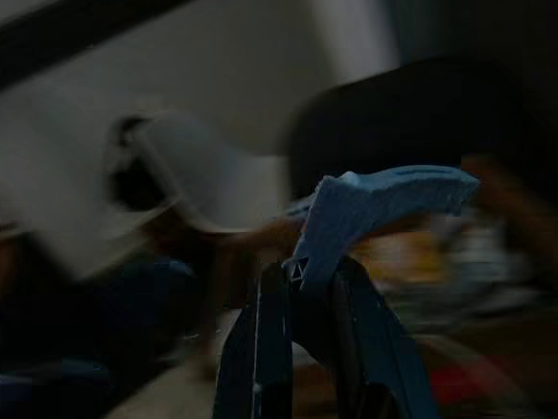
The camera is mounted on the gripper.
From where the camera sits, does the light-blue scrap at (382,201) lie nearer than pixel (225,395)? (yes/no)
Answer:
No
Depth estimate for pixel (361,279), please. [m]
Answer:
0.087
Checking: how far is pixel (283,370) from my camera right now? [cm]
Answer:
6.8
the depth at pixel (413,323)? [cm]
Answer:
39.7
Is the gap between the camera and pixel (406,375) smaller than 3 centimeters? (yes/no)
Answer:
No
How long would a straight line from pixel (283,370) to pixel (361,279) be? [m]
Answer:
0.029
